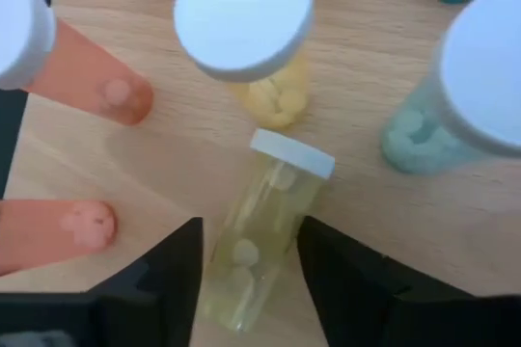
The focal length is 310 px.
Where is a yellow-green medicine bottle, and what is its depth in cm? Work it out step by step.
Pixel: (294, 168)
Endpoints: (228, 216), (289, 247)
Size in the image = √((289 − 228)² + (247 − 216)²) = 68 px
True size ≈ 2.1 cm
Depth = focal length × true size ÷ size in the image = 310 × 2.1 ÷ 68 = 9.6 cm
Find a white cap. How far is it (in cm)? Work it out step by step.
Pixel: (241, 35)
Endpoints: (180, 41), (303, 41)
Size in the image = 303 − 180 = 123 px
True size ≈ 2.3 cm
Depth = focal length × true size ÷ size in the image = 310 × 2.3 ÷ 123 = 5.8 cm
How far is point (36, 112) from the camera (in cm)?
14.9
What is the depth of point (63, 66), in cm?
8.4
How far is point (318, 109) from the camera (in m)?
0.109
